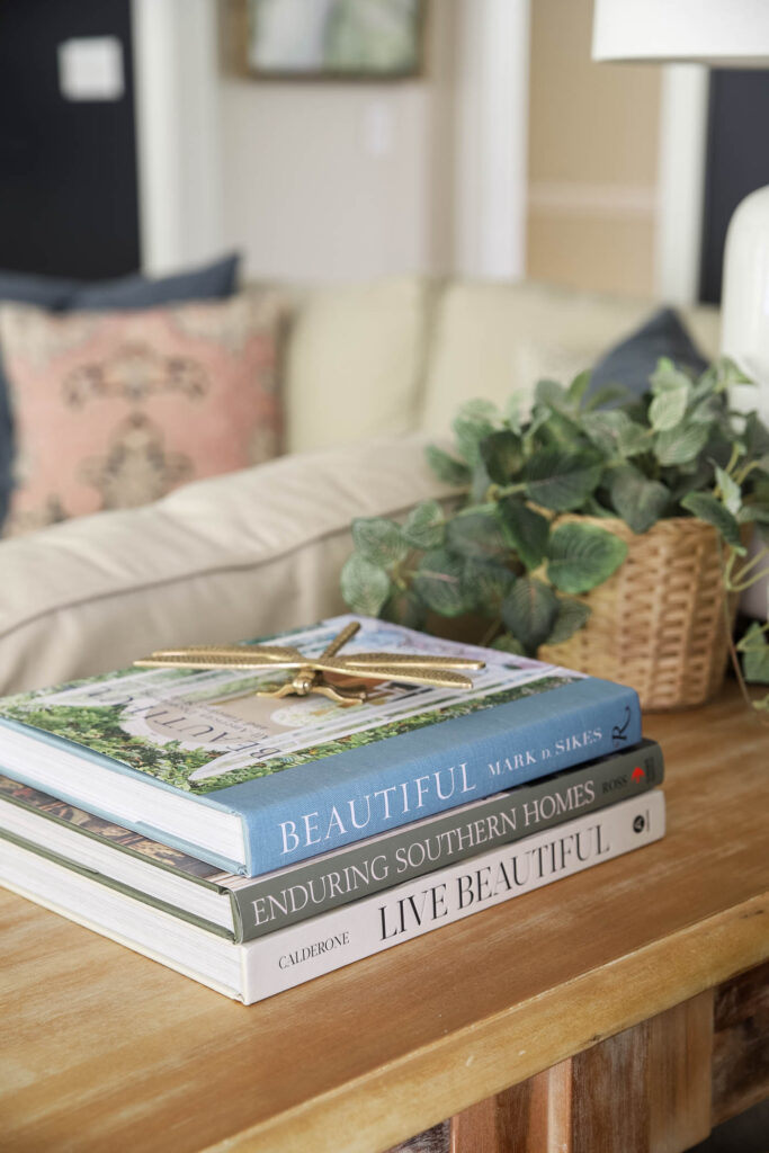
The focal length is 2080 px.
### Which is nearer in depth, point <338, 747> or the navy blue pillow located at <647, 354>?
point <338, 747>

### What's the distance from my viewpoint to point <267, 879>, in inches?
79.9 in

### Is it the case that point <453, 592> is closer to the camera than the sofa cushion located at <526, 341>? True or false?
true

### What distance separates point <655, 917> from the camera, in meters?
2.151 m

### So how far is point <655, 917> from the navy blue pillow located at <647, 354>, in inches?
64.6 in

